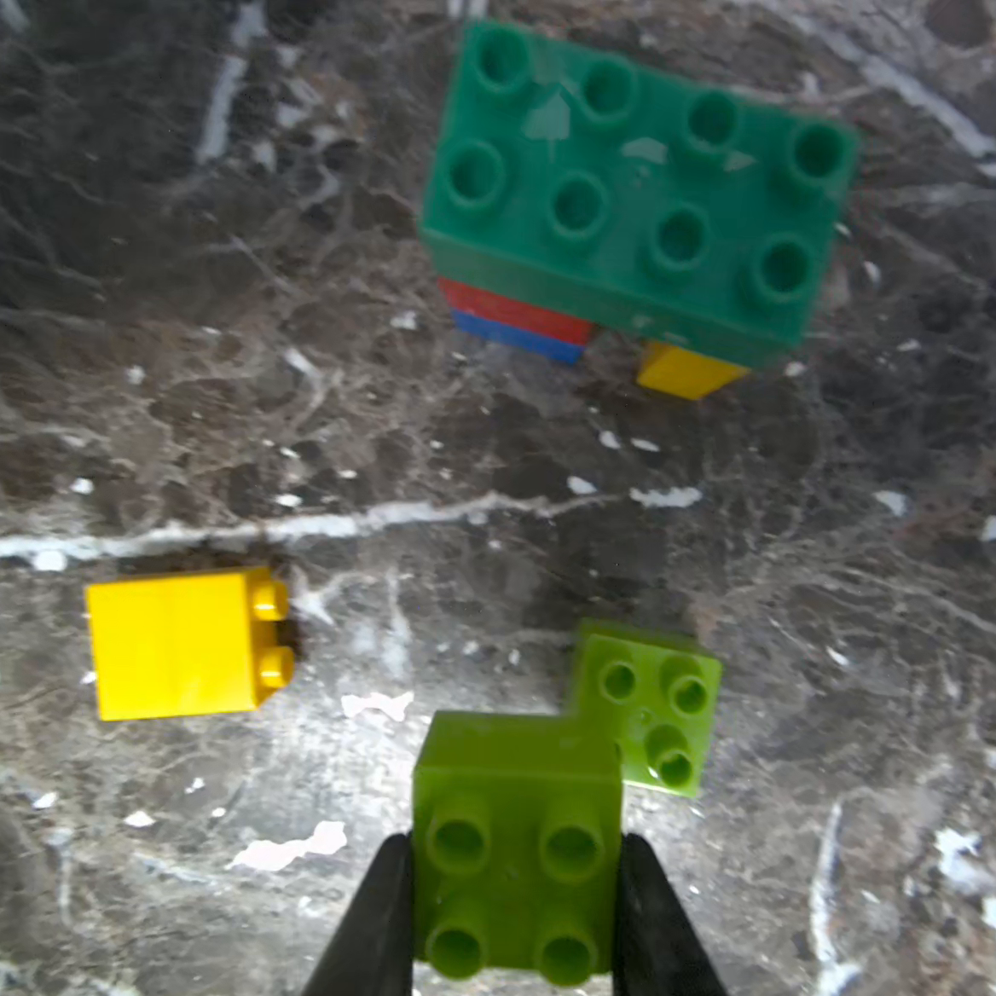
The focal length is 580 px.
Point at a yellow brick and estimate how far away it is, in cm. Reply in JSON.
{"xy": [186, 645], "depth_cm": 13.8}
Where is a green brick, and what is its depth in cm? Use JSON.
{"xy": [515, 790], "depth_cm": 8.5}
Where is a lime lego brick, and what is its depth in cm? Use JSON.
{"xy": [646, 676], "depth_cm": 13.2}
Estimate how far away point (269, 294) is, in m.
0.148
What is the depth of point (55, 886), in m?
0.159
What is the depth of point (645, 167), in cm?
8.8
